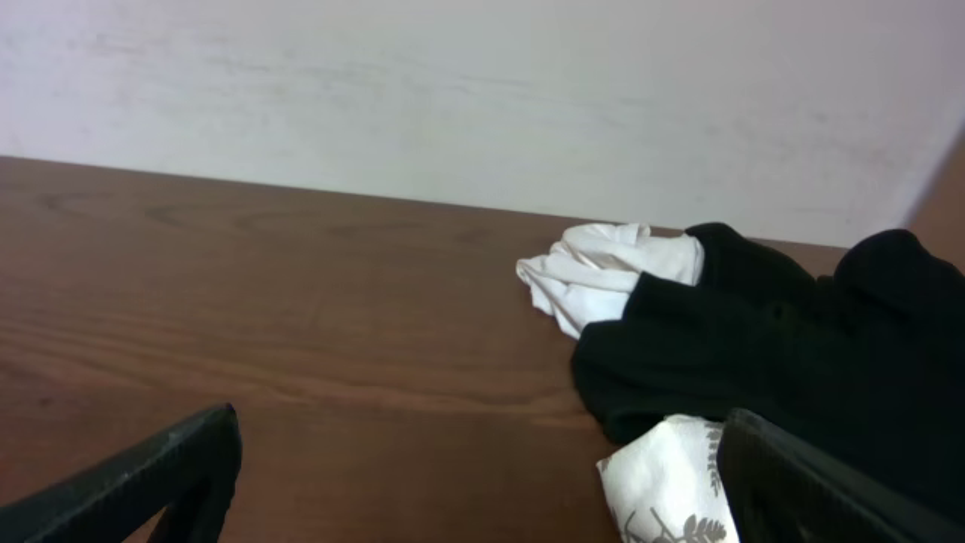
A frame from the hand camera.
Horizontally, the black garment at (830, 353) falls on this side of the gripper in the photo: right
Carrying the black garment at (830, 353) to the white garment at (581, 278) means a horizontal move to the left in the frame.
